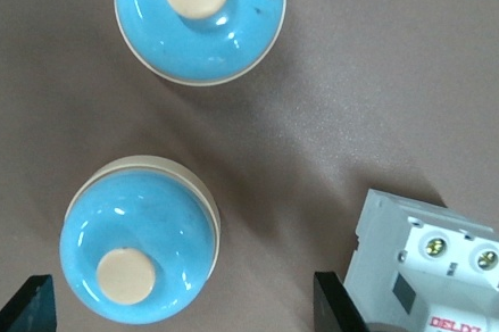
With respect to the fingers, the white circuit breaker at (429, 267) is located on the right.
